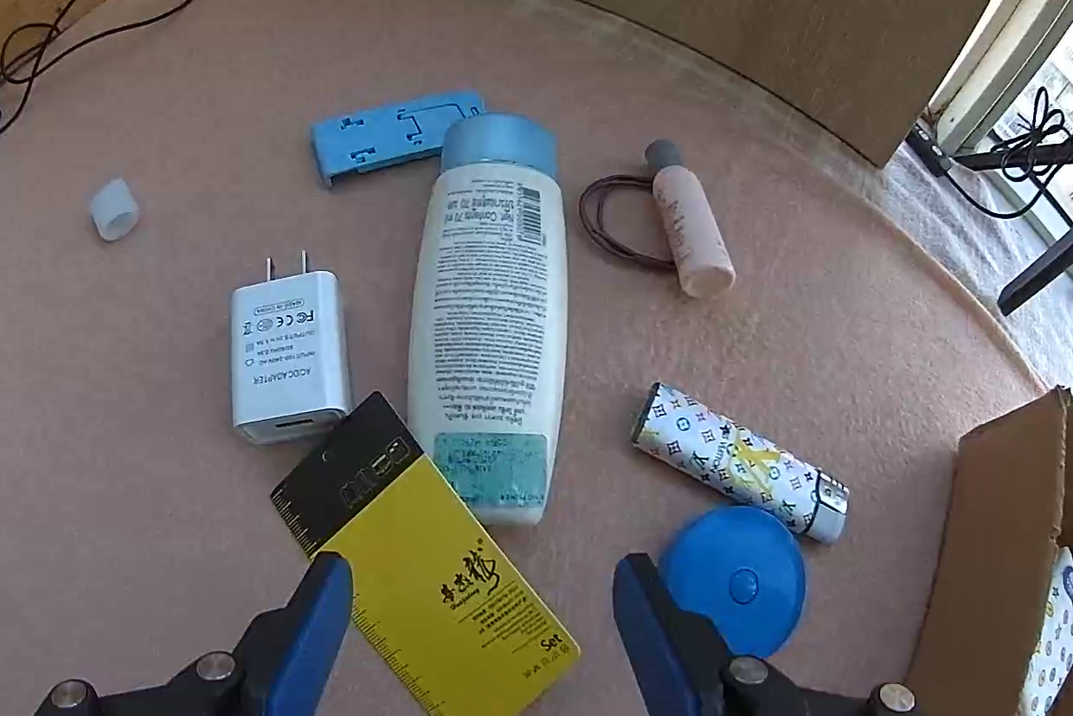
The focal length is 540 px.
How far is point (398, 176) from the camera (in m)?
0.19
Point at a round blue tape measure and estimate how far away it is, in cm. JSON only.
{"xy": [734, 579], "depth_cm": 13.8}
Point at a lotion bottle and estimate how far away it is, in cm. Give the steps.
Pixel: (491, 319)
Opposite edges: (412, 312), (567, 321)
Size in the image = sqrt((567 - 412)^2 + (321 - 312)^2) = 155 px
Actual size: about 4.6 cm
Distance = focal length * actual size / size in the image = 540 * 4.6 / 155 = 16.0 cm
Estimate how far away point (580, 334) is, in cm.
17.4
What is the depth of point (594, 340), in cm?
17.4
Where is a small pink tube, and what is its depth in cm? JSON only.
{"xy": [690, 224], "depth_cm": 16.7}
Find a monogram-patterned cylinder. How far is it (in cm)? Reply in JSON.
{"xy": [738, 462], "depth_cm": 15.1}
